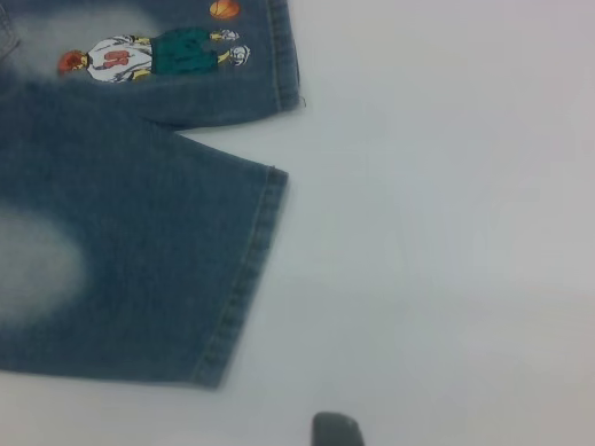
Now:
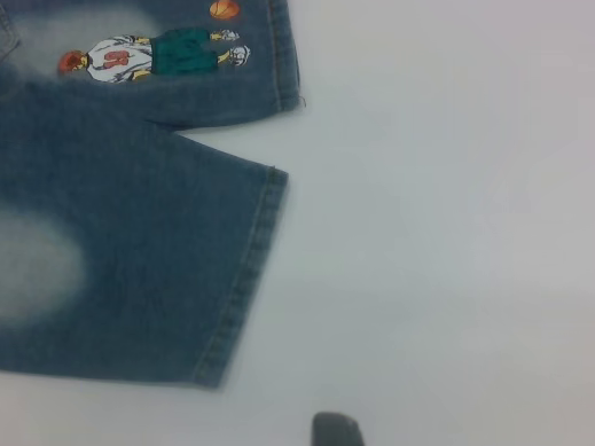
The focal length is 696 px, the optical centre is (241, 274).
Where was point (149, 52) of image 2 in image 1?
[149, 51]
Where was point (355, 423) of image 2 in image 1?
[355, 423]
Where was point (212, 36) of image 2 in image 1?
[212, 35]
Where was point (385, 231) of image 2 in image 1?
[385, 230]
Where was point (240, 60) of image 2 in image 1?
[240, 59]
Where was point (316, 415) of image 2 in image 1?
[316, 415]
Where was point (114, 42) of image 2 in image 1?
[114, 42]
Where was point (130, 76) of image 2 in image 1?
[130, 76]
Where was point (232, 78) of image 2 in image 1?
[232, 78]
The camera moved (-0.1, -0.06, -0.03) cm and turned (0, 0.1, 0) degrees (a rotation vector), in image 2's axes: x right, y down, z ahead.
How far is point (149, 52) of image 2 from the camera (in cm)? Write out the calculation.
Match in image 1: (149, 51)
Lens distortion: small
Without the rotation = (149, 51) rotated by (0, -0.1, 0) degrees = (148, 51)
Parallax in x = 148 - 149 = -1 px, too small to triangulate
Estimated depth ≈ 60.3 cm
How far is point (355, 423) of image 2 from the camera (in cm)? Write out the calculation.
Match in image 1: (355, 423)
Lens distortion: small
Without the rotation = (355, 423) rotated by (0, -0.1, 0) degrees = (354, 423)
Parallax in x = 354 - 355 = -1 px, too small to triangulate
Estimated depth ≈ 41.8 cm
